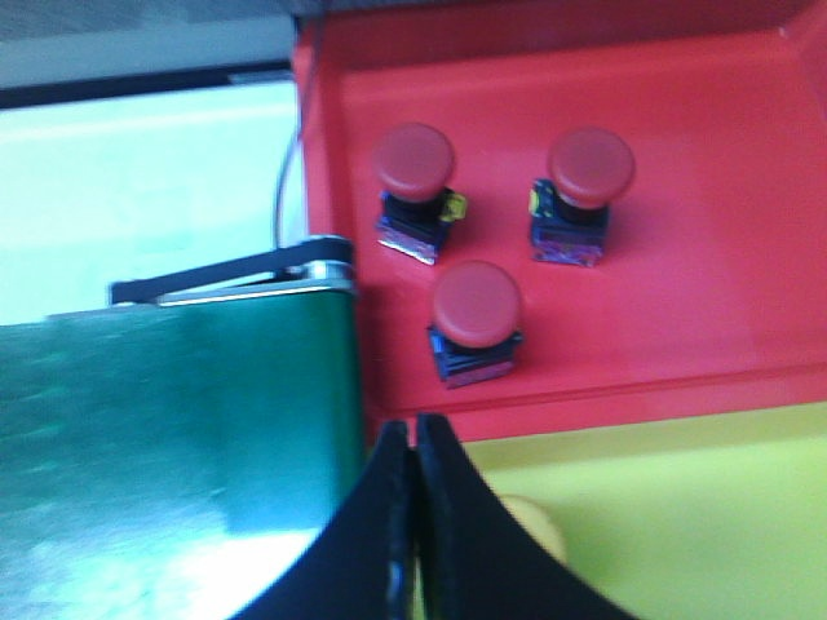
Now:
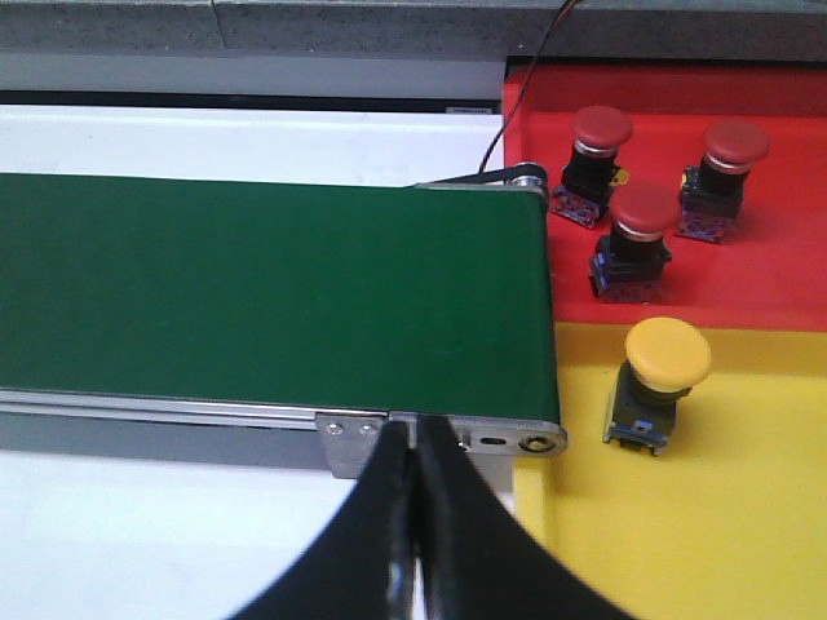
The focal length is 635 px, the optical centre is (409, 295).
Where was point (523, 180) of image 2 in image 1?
[317, 267]
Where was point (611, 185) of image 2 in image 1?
[444, 220]
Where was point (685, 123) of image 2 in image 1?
[541, 69]
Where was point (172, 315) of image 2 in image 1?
out of view
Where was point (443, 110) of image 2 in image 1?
[225, 80]
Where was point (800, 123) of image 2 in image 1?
[682, 50]
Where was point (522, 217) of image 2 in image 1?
[316, 338]
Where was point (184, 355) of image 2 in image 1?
out of view
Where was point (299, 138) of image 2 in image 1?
[26, 159]
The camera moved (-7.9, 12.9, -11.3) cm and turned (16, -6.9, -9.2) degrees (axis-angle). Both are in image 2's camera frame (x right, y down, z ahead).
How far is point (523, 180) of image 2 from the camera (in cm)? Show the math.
Same point in image 1: (317, 267)
Lens distortion: small
Corrected for the turn = (317, 267) rotated by (-16, 6.9, 9.2) degrees = (384, 437)
Parallax in y = 437 - 180 = 257 px
Pixels from centre = 437 - 295 = 142 px
Depth = (focal length * move down - pixels from centre * move ahead) / parallax = (635 * 12.9 - 142 * (-11.3)) / 257 = (8191.5 - (-1604.6)) / 257 = 9796.1 / 257 = 38.1 cm
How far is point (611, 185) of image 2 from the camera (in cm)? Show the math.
Same point in image 1: (444, 220)
Lens distortion: small
Corrected for the turn = (444, 220) rotated by (-16, 6.9, 9.2) degrees = (520, 411)
Parallax in y = 411 - 185 = 226 px
Pixels from centre = 411 - 295 = 116 px
Depth = (focal length * move down - pixels from centre * move ahead) / parallax = (635 * 12.9 - 116 * (-11.3)) / 226 = (8191.5 - (-1310.8)) / 226 = 9502.3 / 226 = 42.0 cm
